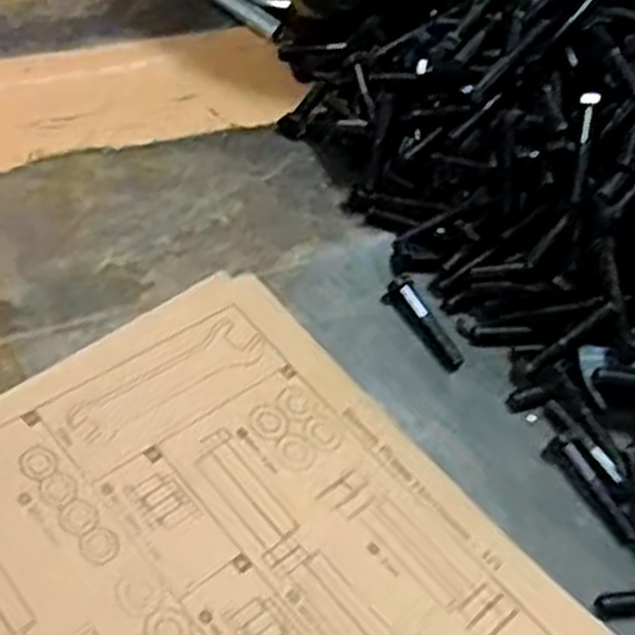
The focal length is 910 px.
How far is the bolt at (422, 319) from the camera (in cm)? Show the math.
Edges: (389, 283), (463, 363)
Real size ≈ 6.3 cm
Size in pixels = √((463 − 389)² + (363 − 283)²) = 109 px
Depth = focal length × real size / size in pixels = 910 × 6.3 / 109 = 52.6 cm
